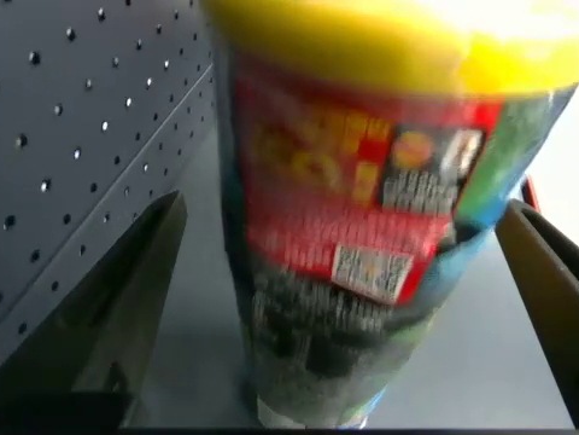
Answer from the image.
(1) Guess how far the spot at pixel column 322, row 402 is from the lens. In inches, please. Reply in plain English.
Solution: Looking through the camera, the spot at pixel column 322, row 402 is about 5 inches away.
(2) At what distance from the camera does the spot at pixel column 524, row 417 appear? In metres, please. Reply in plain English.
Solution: The distance between the lens and the spot at pixel column 524, row 417 is 0.20 metres.
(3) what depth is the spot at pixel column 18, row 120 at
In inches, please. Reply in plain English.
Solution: In camera coordinates, the spot at pixel column 18, row 120 has a depth of 7 inches.
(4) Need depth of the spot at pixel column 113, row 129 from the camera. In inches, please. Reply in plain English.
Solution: In this image, the depth of the spot at pixel column 113, row 129 is roughly 10 inches.
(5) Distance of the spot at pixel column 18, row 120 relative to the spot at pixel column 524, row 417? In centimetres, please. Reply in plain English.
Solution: The distance of the spot at pixel column 524, row 417 from the spot at pixel column 18, row 120 is about 29 centimetres.
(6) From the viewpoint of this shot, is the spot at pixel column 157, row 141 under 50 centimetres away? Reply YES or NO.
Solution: YES
